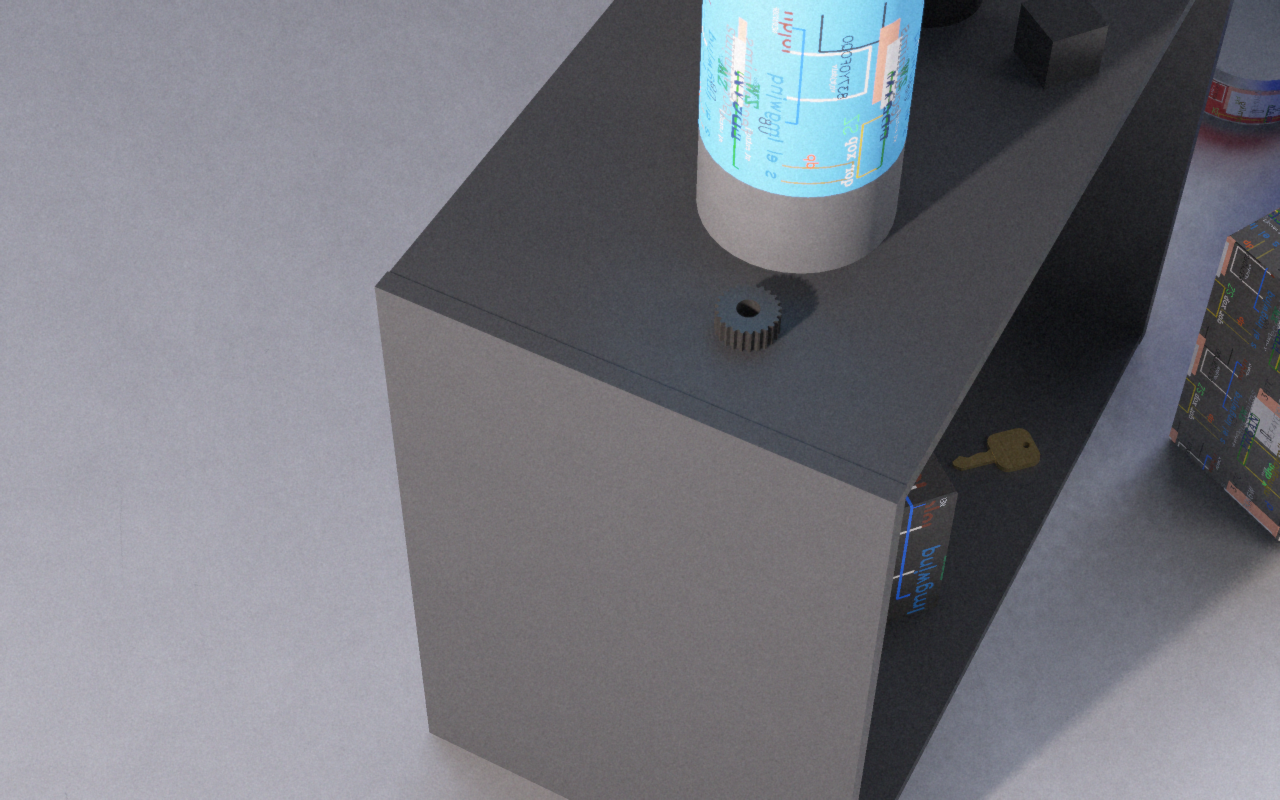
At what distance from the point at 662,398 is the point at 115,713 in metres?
0.406

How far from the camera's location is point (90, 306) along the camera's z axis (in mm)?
1252

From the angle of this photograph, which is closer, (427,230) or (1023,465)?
(427,230)

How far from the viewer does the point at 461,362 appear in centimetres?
85.0

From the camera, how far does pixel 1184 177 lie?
1.144 meters

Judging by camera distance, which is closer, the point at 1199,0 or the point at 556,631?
the point at 556,631

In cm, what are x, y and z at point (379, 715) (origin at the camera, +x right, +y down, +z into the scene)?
(-12.3, 14.9, 108.7)

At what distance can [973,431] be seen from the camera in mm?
1188

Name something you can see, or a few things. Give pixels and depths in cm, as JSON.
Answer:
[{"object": "key", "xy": [1004, 452], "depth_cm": 117.5}]

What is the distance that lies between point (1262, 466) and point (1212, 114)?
0.289 meters

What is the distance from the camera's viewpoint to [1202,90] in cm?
109.7

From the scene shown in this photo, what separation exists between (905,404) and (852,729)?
154mm

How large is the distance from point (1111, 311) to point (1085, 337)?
0.020m

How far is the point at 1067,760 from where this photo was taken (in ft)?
3.523

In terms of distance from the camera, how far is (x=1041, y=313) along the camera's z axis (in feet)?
4.070

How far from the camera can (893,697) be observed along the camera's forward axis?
1.085 meters

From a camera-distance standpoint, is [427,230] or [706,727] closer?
[427,230]

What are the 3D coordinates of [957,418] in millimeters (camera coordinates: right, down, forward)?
(165, 10, 1194)
